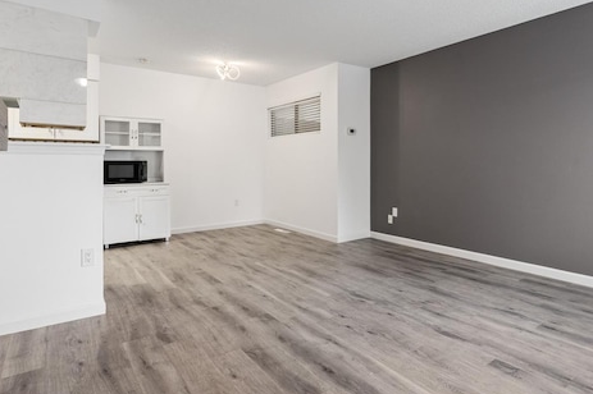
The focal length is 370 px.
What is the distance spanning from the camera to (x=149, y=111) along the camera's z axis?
5588 mm

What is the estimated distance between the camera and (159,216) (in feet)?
17.3

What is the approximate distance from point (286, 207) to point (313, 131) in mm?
1426

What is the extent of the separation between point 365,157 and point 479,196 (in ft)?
5.91

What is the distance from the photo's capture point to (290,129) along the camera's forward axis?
20.3 feet

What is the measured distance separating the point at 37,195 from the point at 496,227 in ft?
13.9

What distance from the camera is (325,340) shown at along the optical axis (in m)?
2.38

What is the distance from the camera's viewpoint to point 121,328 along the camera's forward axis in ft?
8.51

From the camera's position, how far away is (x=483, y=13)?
3.34 meters

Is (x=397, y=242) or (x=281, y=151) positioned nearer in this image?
(x=397, y=242)

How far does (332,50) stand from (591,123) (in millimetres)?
2829

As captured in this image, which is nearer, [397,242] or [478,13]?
[478,13]

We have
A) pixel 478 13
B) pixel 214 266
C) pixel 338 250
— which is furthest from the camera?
pixel 338 250

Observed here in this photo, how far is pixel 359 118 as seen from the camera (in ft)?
17.5

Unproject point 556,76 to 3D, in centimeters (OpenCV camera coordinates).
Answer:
(251, -117, 339)

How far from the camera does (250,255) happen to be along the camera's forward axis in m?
4.53

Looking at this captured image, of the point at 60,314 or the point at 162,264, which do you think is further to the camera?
the point at 162,264

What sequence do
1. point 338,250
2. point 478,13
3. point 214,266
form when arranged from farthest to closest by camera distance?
point 338,250 → point 214,266 → point 478,13

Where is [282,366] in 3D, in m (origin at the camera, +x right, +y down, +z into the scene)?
(-0.07, 0.93, 2.09)

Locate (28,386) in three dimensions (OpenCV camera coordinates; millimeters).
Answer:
(-1342, 947, 1949)

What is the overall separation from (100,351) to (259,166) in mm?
4735

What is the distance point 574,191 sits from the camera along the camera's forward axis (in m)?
3.37

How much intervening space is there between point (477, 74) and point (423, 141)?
1.02 metres
